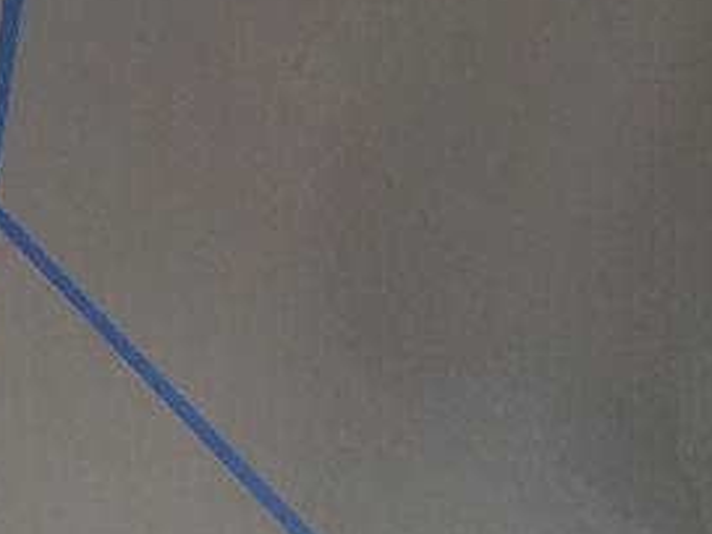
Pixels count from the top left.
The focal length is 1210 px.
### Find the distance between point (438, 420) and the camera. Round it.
0.36 meters

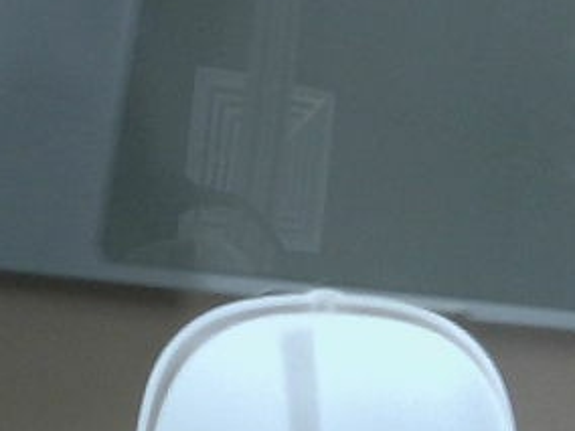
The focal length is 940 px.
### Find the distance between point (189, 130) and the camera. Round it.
0.23 meters

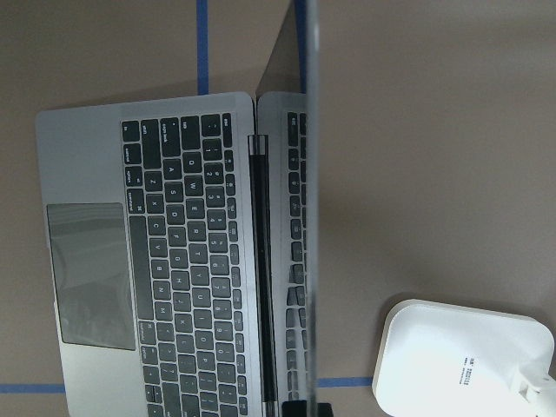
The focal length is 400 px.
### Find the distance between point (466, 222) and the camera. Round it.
0.40 meters

